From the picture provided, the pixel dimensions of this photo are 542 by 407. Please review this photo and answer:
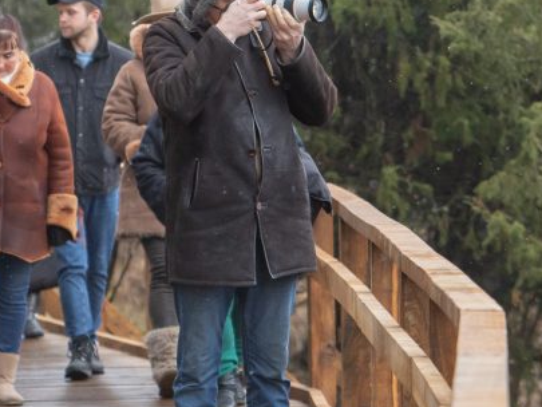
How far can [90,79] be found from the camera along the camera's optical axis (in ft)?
45.2

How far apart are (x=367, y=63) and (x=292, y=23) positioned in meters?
14.4

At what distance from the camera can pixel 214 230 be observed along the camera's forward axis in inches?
341

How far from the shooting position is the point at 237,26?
836 cm

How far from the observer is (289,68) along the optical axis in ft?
28.5

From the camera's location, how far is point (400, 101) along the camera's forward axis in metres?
22.7

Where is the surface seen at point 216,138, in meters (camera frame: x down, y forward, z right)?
(-0.19, 8.69, -0.16)

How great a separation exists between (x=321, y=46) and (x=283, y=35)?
14.5m

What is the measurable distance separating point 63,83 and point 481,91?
850 cm

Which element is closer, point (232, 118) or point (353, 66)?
point (232, 118)

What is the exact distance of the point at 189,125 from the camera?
8.77m

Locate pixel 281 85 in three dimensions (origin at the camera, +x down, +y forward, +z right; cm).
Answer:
(-35, 886, 3)

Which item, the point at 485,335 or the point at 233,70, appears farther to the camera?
the point at 233,70

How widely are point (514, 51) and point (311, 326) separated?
6360 millimetres

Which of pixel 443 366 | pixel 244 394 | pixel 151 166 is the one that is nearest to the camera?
pixel 443 366

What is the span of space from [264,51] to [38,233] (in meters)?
3.55

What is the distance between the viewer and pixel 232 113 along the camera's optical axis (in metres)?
8.70

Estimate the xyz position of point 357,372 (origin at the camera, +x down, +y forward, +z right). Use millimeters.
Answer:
(656, 11482, 337)

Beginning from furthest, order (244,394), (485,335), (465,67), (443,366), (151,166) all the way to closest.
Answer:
1. (465,67)
2. (244,394)
3. (151,166)
4. (443,366)
5. (485,335)

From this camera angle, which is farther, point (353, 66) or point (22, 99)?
point (353, 66)

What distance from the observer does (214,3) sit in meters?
8.63

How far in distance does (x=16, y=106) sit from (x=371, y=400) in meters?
2.02

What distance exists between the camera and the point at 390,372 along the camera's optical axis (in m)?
10.9
